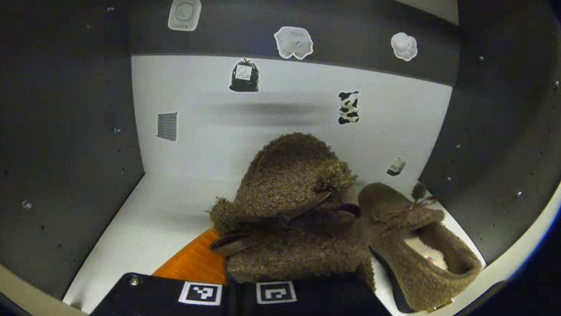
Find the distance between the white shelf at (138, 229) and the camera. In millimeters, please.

219 millimetres

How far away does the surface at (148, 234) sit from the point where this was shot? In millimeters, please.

218 millimetres

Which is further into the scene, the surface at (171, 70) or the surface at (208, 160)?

the surface at (208, 160)

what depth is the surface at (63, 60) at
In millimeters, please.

103 millimetres

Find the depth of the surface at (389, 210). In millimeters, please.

223 millimetres

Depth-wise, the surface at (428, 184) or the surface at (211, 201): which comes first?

the surface at (211, 201)

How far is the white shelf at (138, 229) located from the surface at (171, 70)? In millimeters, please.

227 millimetres

